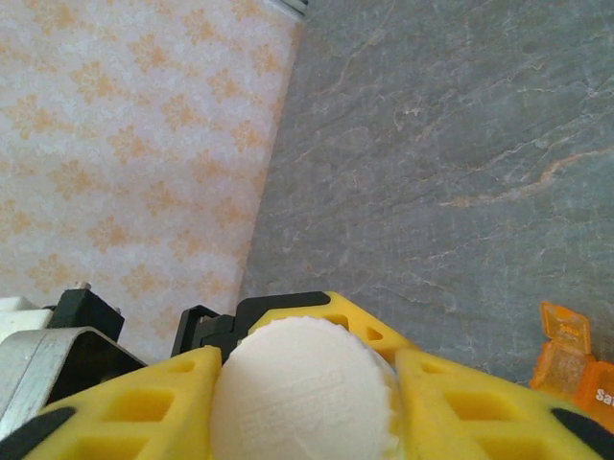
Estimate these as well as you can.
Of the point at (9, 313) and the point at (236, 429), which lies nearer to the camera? the point at (236, 429)
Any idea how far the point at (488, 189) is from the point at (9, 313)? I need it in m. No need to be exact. 0.34 metres
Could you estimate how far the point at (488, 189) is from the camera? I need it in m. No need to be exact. 0.34 metres
